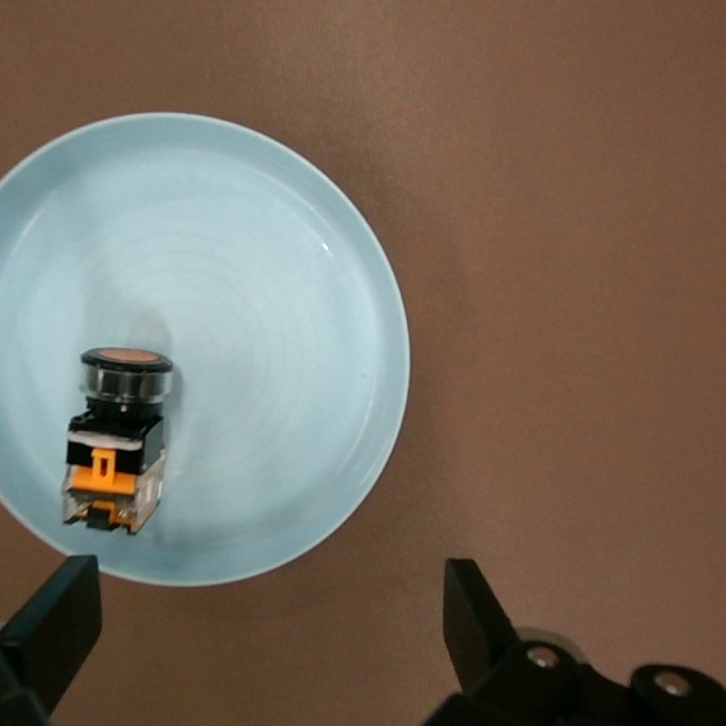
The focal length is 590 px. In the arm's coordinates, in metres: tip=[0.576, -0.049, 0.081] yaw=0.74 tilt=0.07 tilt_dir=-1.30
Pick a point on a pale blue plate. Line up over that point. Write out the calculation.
Pale blue plate: pixel (251, 265)
Going straight down, the gripper lands at: (290, 485)
Offset right in the picture ≈ -0.013 m
Offset up in the picture ≈ 0.094 m
Picture right, in the arm's axes = (cos(yaw), sin(yaw)) = (cos(0.74), sin(0.74)) = (0.738, 0.674)
Picture up, in the arm's axes = (-sin(yaw), cos(yaw)) = (-0.674, 0.738)
Move = offset right × picture right + offset up × picture up = -0.013 × (0.738, 0.674) + 0.094 × (-0.674, 0.738) = (-0.073, 0.061) m
Target = tip + move = (0.576, -0.049) + (-0.073, 0.061) = (0.503, 0.012) m
Length of the move = √((-0.073)² + 0.061²) = 0.095 m
Lined up before moving (within 0.02 m)? 0.095 ≥ 0.02, so no
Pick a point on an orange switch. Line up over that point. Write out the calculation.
Orange switch: pixel (118, 439)
Going straight down, the gripper lands at: (290, 485)
Offset right in the picture ≈ -0.061 m
Offset up in the picture ≈ 0.030 m
Picture right, in the arm's axes = (cos(yaw), sin(yaw)) = (cos(0.74), sin(0.74)) = (0.738, 0.674)
Picture up, in the arm's axes = (-sin(yaw), cos(yaw)) = (-0.674, 0.738)
Move = offset right × picture right + offset up × picture up = -0.061 × (0.738, 0.674) + 0.030 × (-0.674, 0.738) = (-0.065, -0.019) m
Target = tip + move = (0.576, -0.049) + (-0.065, -0.019) = (0.511, -0.068) m
Length of the move = √((-0.065)² + (-0.019)²) = 0.068 m
Lined up before moving (within 0.02 m)? 0.068 ≥ 0.02, so no
